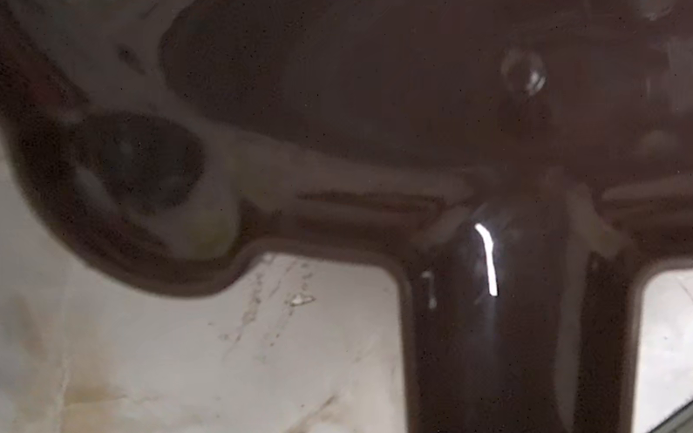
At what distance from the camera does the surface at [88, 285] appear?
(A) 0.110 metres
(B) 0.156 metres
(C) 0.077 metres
B
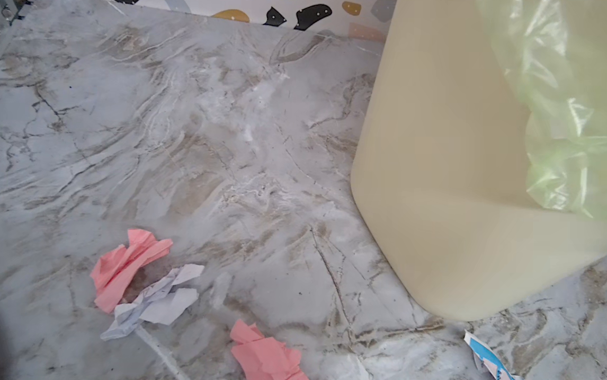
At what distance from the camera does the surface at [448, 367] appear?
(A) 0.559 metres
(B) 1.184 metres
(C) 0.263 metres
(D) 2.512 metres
C
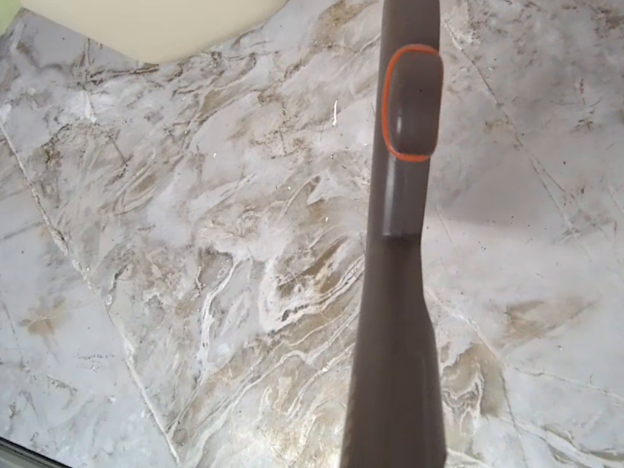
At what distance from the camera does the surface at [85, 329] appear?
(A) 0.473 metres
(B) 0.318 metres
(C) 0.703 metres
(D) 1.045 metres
A
